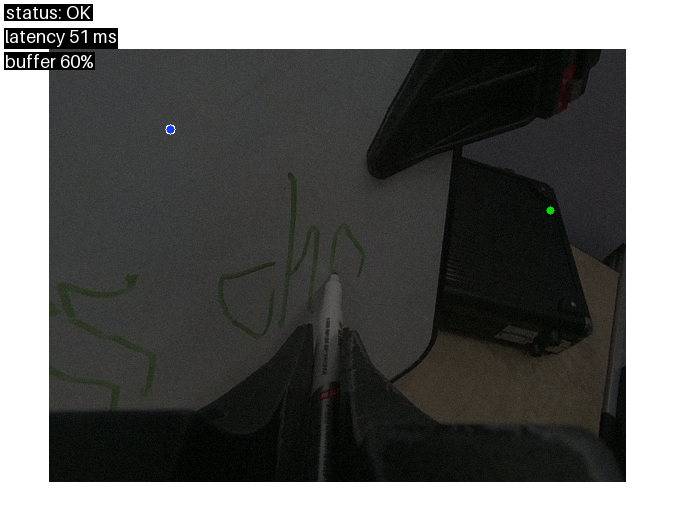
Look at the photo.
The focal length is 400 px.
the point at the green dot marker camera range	0.436 m
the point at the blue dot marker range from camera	0.120 m
